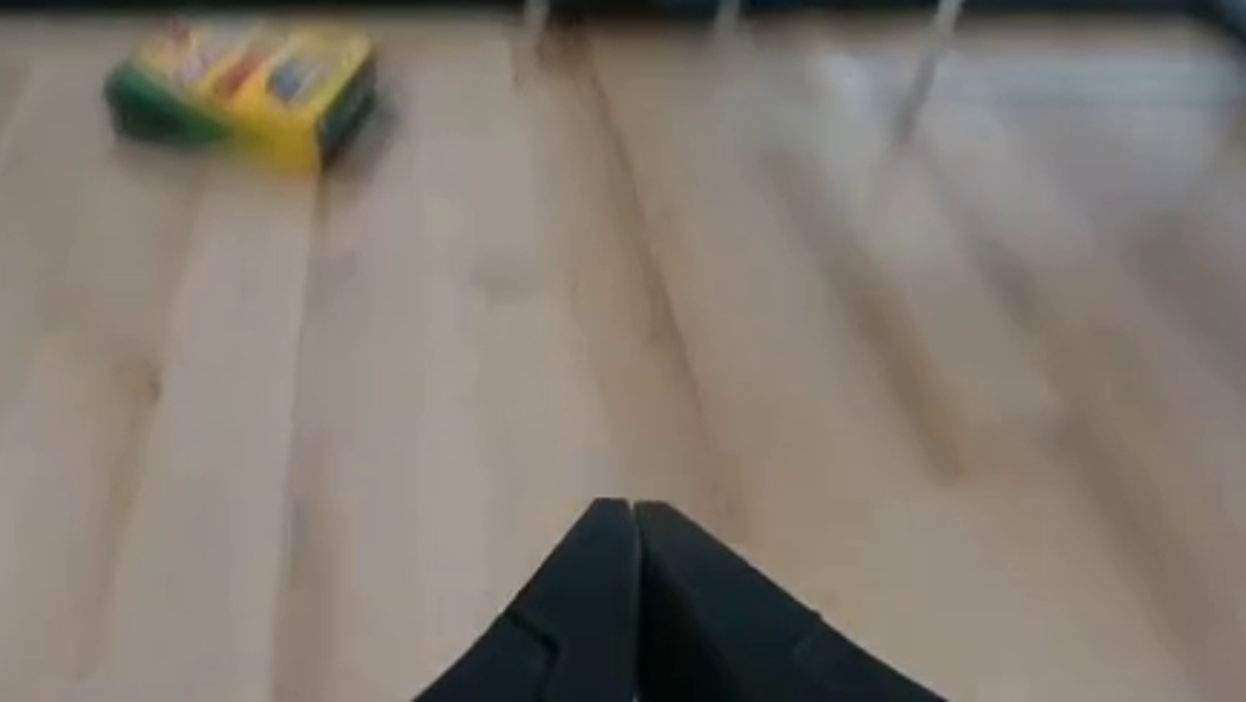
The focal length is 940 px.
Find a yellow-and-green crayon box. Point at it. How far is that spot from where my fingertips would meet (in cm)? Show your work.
Where the fingertips would meet: at (646, 537), depth: about 10.9 cm
Yellow-and-green crayon box: at (266, 96), depth: about 39.5 cm
Ahead = object depth - fingertip depth = 39.5 - 10.9 = 28.6 cm
Right of the fingertips: about -13.3 cm
Down from the fingertips: about -13.8 cm
Straight-line distance = sqrt(ahead^2 + right^2 + down^2) = sqrt(28.6^2 + (-13.3)^2 + (-13.8)^2) = 34.4 cm
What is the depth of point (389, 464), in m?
0.297
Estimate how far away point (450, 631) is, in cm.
25.9
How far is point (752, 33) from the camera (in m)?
0.525
